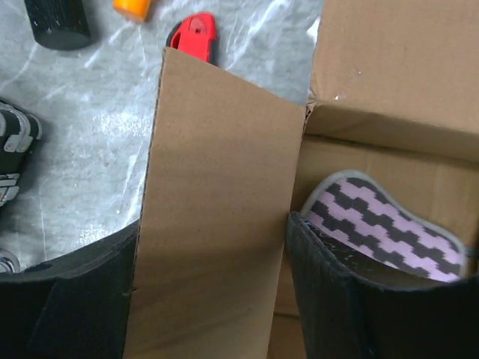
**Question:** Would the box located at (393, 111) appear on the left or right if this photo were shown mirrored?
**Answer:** left

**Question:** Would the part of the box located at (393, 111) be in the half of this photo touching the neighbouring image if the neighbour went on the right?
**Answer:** yes

